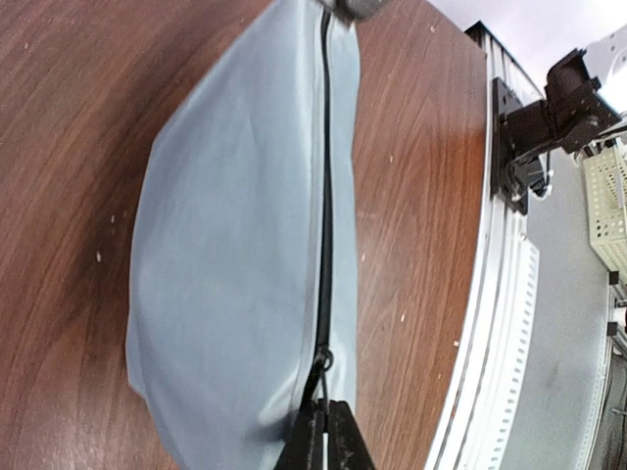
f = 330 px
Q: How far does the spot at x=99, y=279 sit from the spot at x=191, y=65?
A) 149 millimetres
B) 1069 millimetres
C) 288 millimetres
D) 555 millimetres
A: A)
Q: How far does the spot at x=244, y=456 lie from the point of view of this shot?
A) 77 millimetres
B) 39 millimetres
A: A)
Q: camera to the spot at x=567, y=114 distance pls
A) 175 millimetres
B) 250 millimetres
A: B)
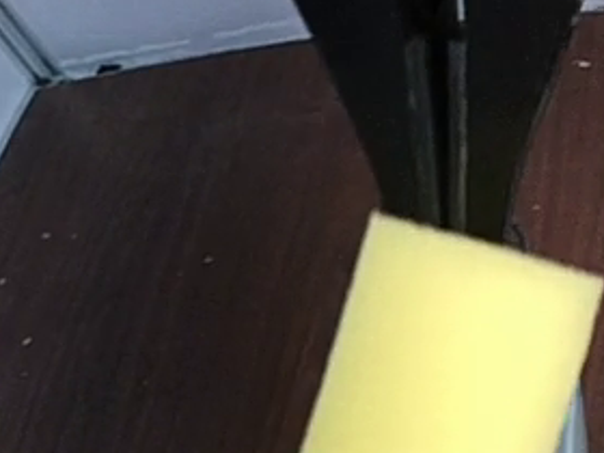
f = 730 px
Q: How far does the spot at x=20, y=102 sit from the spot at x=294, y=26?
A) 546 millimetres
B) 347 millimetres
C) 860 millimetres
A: B)
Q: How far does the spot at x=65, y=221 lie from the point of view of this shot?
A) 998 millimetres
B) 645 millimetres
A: B)
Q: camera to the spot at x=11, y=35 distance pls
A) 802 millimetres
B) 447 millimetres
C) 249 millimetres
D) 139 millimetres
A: A)
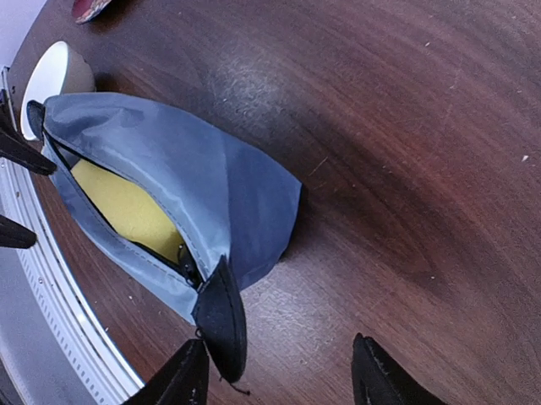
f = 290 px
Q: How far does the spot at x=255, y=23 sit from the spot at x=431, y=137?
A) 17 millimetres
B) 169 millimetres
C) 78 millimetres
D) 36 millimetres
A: B)
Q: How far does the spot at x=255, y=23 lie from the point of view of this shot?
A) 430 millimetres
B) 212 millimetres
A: B)
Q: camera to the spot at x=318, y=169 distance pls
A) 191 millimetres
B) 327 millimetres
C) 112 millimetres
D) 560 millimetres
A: A)
